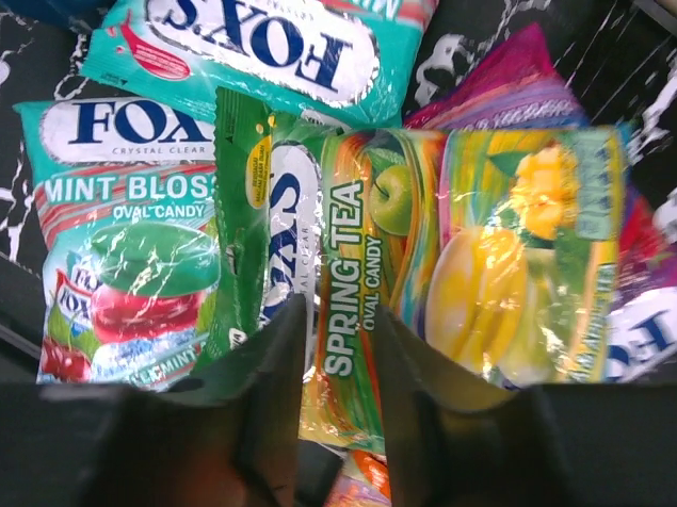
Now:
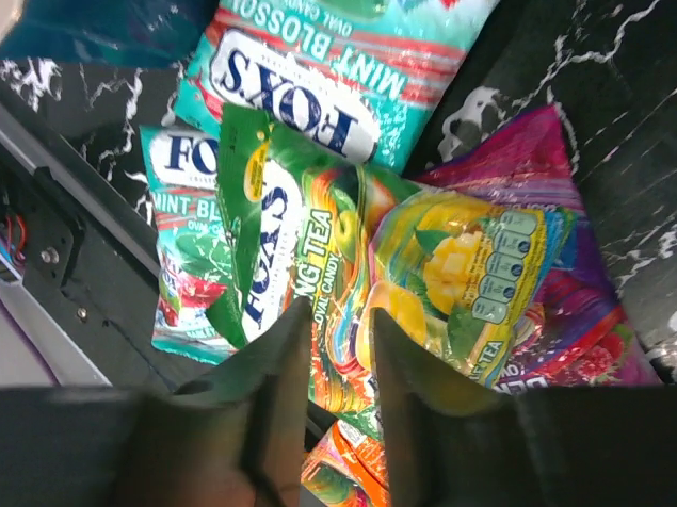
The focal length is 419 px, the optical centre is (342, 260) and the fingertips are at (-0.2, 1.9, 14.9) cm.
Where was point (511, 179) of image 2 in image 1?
[519, 83]
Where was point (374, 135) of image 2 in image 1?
[373, 59]
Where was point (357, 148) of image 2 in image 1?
[352, 78]
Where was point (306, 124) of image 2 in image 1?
[286, 58]
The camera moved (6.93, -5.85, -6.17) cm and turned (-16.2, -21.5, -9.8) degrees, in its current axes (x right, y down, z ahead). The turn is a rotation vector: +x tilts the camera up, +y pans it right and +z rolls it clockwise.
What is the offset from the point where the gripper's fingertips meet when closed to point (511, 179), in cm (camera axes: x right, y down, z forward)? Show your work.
Match in image 1: (519, 83)
Lens distortion: small
With the camera's turn undone = (519, 83) rotated by (16.2, 21.5, 9.8) degrees = (893, -109)
Parallax in x = 893 − 511 = 382 px
Pixels from centre = 893 − 342 = 551 px
Depth = (focal length × move right − pixels from centre × move ahead) ÷ parallax = (419 × 6.93 − 551 × (-6.17)) ÷ 382 = (2903.67 − (-3399.67)) ÷ 382 = 6303.34 ÷ 382 = 16.5 cm
Right of the camera = (x − centre x) × depth ÷ focal length = (511 − 342) × 16.5 ÷ 419 = 6.7 cm
Down from the camera = (y − centre y) × depth ÷ focal length = (179 − 260) × 16.5 ÷ 419 = -3.2 cm
From the fingertips = (right, down, depth) − fingertips = (6.7, -3.2, 16.5) − (-0.2, 1.9, 14.9) = (6.9, -5.1, 1.6) cm
Would the fingertips close on that exact spot? no
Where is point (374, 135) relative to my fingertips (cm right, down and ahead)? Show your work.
Match in image 1: (373, 59)
Lens distortion: small
With the camera's turn undone = (373, 59) rotated by (16.2, 21.5, 9.8) degrees = (635, -133)
Parallax in y = -133 − 135 = -268 px
Pixels from centre = -133 − 260 = -393 px
Depth = (focal length × move down − pixels from centre × move ahead) ÷ parallax = (419 × (-5.85) − (-393) × (-6.17)) ÷ (-268) = (-2451.15 − 2424.81) ÷ (-268) = -4875.96 ÷ (-268) = 18.2 cm
Right of the camera = (x − centre x) × depth ÷ focal length = (374 − 342) × 18.2 ÷ 419 = 1.4 cm
Down from the camera = (y − centre y) × depth ÷ focal length = (135 − 260) × 18.2 ÷ 419 = -5.4 cm
From the fingertips = (right, down, depth) − fingertips = (1.4, -5.4, 18.2) − (-0.2, 1.9, 14.9) = (1.6, -7.3, 3.3) cm
Would the fingertips close on that exact spot? no
